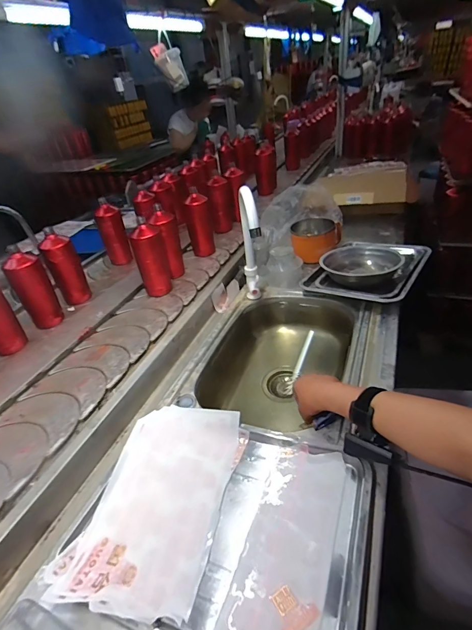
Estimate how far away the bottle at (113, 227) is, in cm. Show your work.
Edge pixels: (101, 197), (123, 266)
Actual size ≈ 23.5 cm
Apparent size = √((123 − 101)² + (266 − 197)²) = 72 px
Focal length ≈ 350 px
Depth = focal length × actual size / apparent size = 350 × 23.5 / 72 = 114.2 cm
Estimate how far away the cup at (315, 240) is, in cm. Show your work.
Edge pixels: (291, 239), (341, 239)
Actual size ≈ 14.9 cm
Apparent size = 341 − 291 = 50 px
Depth = focal length × actual size / apparent size = 350 × 14.9 / 50 = 104.3 cm
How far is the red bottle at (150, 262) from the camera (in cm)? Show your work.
Edge pixels: (139, 217), (161, 297)
Actual size ≈ 22.5 cm
Apparent size = √((161 − 139)² + (297 − 217)²) = 83 px
Depth = focal length × actual size / apparent size = 350 × 22.5 / 83 = 94.9 cm
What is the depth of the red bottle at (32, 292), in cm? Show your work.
Edge pixels: (12, 246), (52, 328)
Actual size ≈ 22.9 cm
Apparent size = √((52 − 12)² + (328 − 246)²) = 91 px
Depth = focal length × actual size / apparent size = 350 × 22.9 / 91 = 88.1 cm
